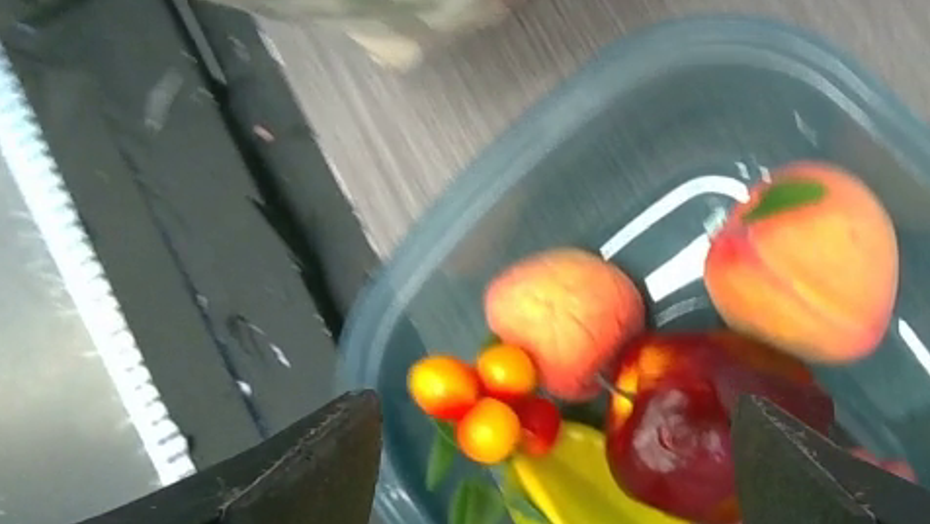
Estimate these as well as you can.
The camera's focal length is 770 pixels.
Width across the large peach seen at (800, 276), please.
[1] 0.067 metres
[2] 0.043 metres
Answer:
1
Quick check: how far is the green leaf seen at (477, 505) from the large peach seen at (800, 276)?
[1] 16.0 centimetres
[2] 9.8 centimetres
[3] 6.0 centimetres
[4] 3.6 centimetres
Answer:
1
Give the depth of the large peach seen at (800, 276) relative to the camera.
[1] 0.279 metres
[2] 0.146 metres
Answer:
1
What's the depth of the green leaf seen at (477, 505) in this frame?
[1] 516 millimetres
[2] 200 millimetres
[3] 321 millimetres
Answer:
3
